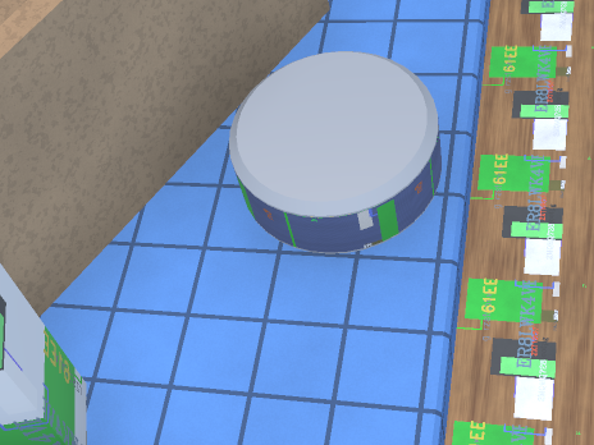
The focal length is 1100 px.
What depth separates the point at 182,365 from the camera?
0.433m

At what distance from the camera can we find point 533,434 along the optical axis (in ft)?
4.548

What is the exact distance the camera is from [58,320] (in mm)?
455

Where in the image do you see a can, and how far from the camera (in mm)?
(337, 151), 437 mm

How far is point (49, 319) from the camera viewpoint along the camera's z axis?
456 millimetres

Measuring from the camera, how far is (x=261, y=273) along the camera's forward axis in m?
0.452

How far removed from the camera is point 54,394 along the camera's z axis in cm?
39.1
